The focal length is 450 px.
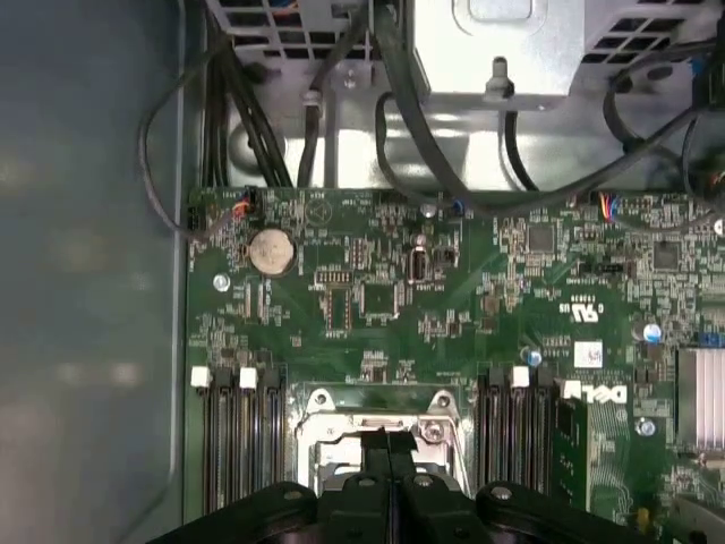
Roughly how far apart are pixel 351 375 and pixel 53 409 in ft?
0.38

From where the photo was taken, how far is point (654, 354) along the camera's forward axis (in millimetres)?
201

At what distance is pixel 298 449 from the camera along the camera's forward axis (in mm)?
205

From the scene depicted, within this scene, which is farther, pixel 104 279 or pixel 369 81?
pixel 369 81

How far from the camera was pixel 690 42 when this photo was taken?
0.629 ft

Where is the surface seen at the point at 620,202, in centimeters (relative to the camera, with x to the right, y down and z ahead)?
(12.0, -3.5, 20.7)

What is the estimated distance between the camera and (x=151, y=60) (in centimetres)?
17.5

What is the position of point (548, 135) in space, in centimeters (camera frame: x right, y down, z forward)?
(9.3, -7.1, 22.2)

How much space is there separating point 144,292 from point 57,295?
0.05 m

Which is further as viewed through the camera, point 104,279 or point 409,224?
point 409,224

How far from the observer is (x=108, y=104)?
0.15 m

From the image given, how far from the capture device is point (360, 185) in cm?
22.2

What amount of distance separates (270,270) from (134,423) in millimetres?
81

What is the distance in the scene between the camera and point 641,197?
208 millimetres

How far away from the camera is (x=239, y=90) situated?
215 mm

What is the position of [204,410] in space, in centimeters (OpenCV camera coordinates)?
(-7.2, 6.1, 20.3)

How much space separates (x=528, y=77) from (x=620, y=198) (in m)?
0.11

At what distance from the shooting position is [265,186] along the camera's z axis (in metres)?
0.22

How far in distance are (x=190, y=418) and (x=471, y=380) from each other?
13.0cm

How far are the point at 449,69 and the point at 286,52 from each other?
0.11 metres

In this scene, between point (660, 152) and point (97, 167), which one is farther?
point (660, 152)
